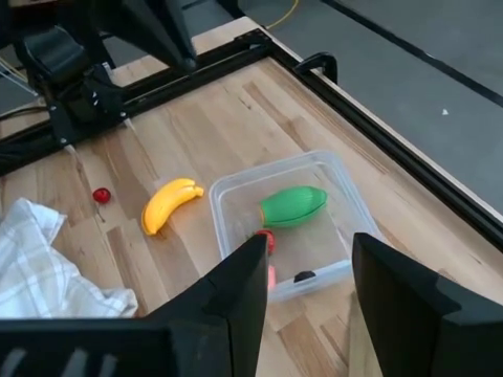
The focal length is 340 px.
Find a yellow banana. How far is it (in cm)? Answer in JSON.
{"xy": [181, 190], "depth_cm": 48.3}
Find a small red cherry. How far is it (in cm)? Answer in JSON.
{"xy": [102, 195], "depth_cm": 49.7}
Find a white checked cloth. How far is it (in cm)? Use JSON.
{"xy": [18, 282], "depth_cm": 36.2}
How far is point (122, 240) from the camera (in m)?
0.466
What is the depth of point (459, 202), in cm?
43.6
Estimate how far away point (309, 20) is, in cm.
245.3
